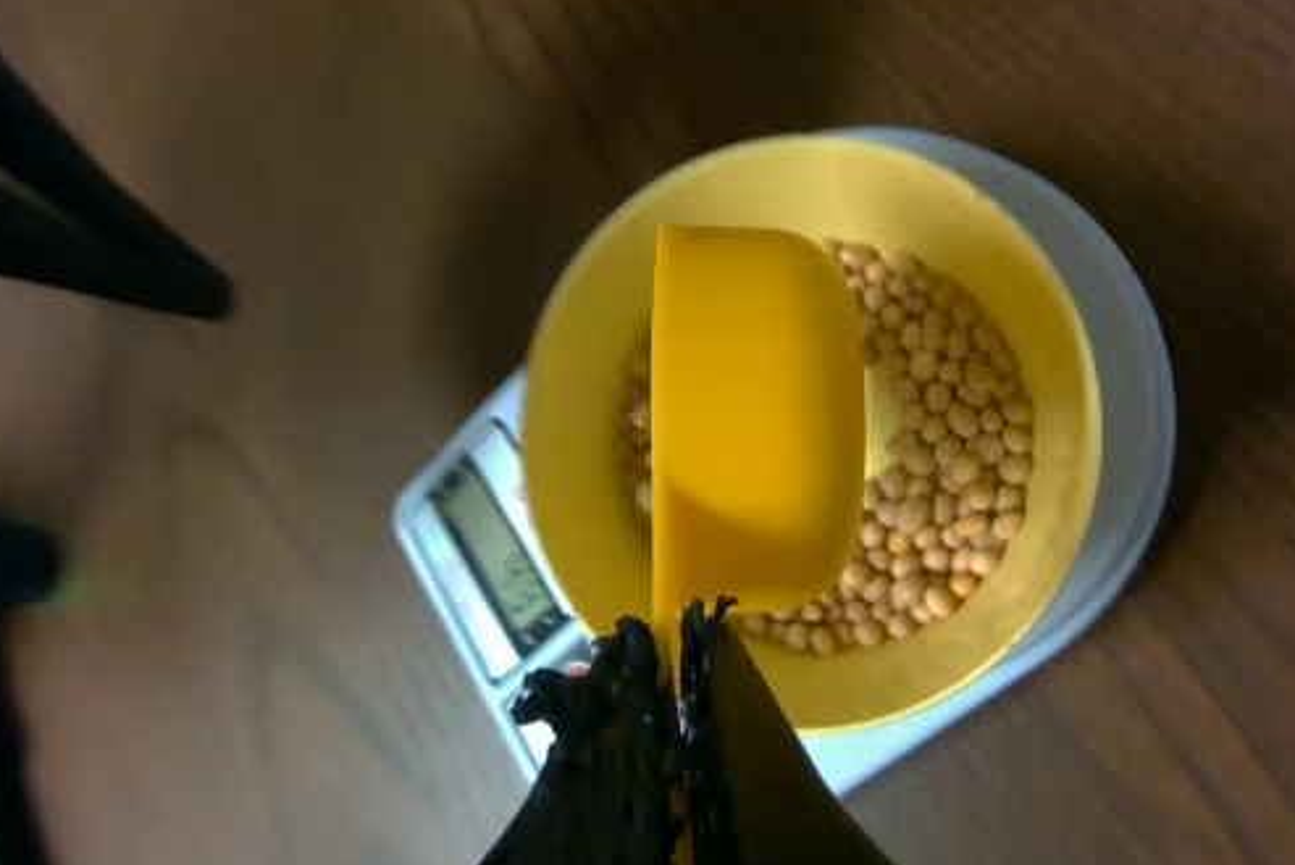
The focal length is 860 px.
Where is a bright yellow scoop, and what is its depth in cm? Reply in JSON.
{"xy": [755, 314], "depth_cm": 12.6}
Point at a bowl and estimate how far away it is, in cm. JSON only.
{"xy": [826, 187], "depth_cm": 18.2}
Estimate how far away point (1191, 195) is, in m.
0.216
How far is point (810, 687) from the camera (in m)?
0.178
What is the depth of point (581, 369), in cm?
20.4
